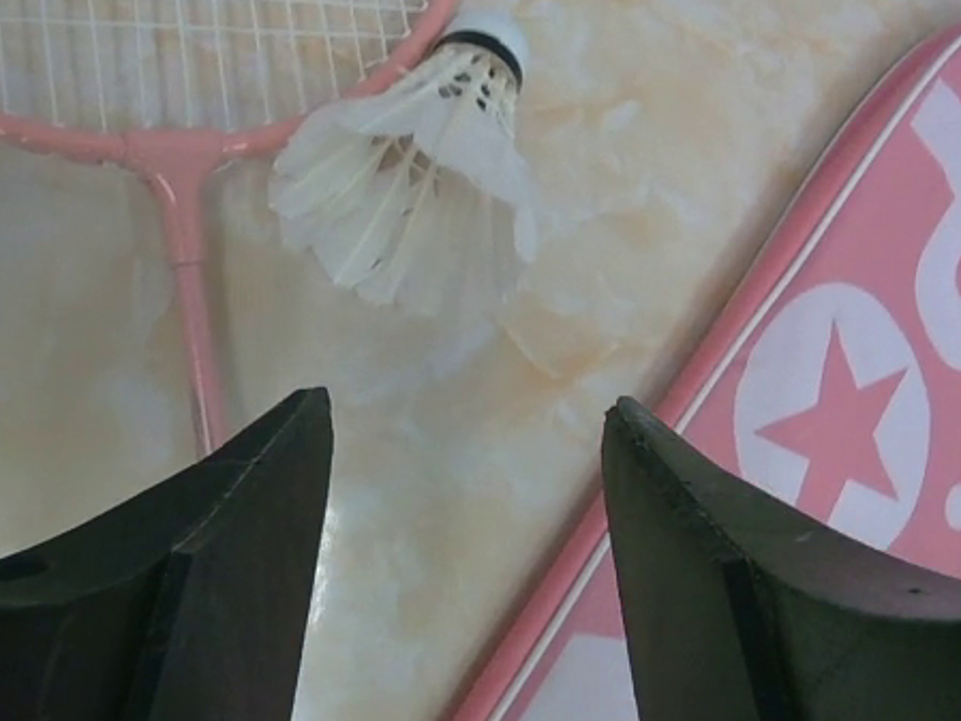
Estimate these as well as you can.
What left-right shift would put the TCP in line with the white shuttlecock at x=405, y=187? 0.6 in left, approximately.
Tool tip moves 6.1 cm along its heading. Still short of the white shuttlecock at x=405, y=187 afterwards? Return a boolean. True
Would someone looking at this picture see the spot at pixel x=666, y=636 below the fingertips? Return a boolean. True.
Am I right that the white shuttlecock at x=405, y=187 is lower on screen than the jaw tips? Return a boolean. False.
